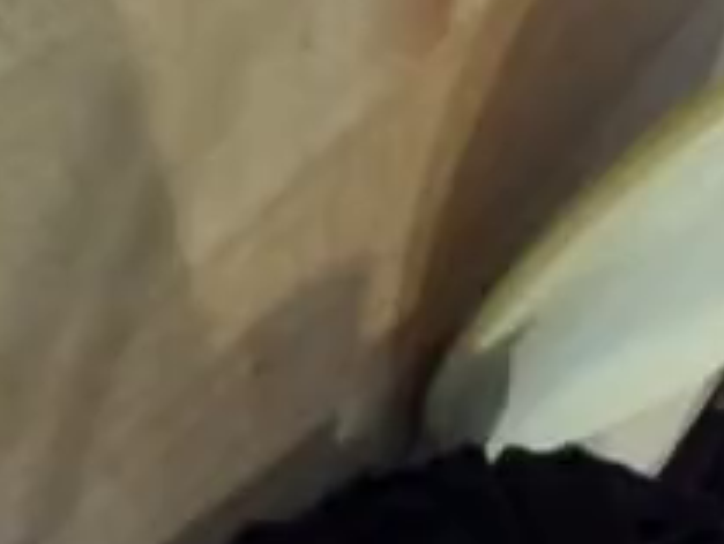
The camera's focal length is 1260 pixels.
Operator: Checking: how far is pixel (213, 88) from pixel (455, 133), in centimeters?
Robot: Straight line: 5.7cm.
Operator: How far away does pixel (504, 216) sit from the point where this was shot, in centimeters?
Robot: 18.2cm from the camera.
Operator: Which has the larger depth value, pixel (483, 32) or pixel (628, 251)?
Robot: Pixel (628, 251) is further away.
